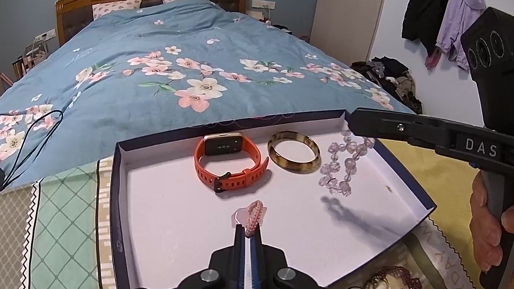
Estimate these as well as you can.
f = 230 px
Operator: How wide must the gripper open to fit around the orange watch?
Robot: 7 cm
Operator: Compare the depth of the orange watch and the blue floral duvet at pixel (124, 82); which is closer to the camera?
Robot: The orange watch
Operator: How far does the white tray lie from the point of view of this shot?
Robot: 18 cm
